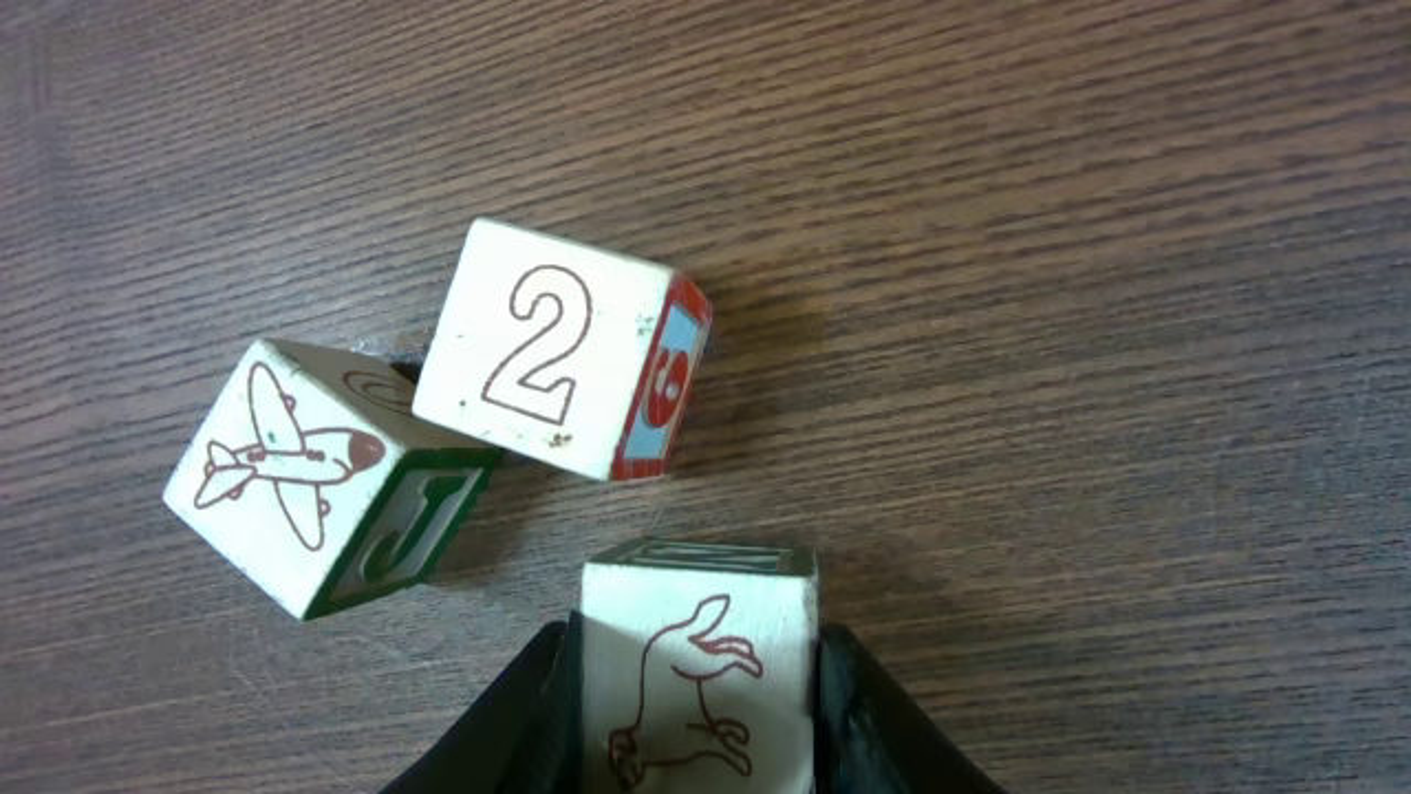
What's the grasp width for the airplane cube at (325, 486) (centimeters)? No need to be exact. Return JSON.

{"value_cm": 4}

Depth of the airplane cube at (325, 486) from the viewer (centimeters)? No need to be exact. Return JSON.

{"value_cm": 10}

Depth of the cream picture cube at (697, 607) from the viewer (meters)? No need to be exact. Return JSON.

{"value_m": 0.09}

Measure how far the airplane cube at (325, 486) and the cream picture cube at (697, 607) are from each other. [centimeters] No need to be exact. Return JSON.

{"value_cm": 5}

